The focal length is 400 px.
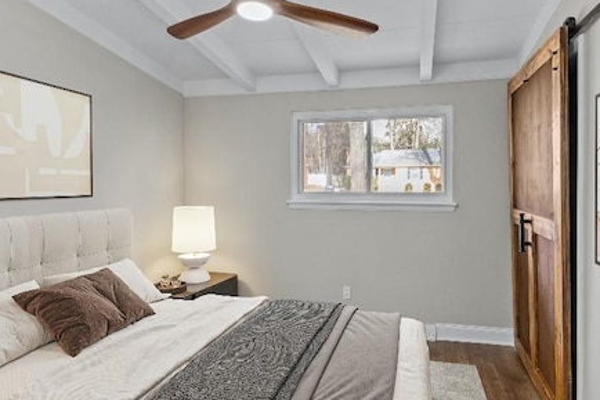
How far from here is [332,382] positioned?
1.68 meters

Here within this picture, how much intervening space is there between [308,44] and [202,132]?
69.8 inches

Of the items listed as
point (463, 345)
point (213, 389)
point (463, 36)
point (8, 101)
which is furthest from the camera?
point (463, 345)

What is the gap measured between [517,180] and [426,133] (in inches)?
37.6

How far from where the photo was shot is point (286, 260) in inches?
162

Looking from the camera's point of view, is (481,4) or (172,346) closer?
(172,346)

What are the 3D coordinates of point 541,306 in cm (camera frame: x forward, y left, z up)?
(262, -164, -72)

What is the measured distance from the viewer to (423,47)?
2980 mm

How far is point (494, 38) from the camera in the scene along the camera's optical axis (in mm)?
3031

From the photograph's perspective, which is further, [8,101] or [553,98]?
[8,101]

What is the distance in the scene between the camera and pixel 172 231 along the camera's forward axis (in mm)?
4120

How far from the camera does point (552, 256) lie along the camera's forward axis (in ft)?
7.72

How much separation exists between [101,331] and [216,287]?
1.51 metres

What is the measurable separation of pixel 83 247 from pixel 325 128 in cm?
236

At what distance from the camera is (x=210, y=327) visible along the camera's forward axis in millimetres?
2358

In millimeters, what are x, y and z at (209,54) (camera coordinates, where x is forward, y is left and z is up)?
(3354, 740, 1209)

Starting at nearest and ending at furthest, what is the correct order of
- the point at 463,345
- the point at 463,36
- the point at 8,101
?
1. the point at 8,101
2. the point at 463,36
3. the point at 463,345

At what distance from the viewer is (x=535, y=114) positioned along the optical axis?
260 cm

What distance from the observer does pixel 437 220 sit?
3.66 meters

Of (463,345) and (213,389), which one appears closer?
(213,389)

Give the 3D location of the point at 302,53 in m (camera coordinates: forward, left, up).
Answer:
(3.51, -0.03, 1.30)

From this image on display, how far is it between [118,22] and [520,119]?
127 inches

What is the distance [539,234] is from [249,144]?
2780 millimetres
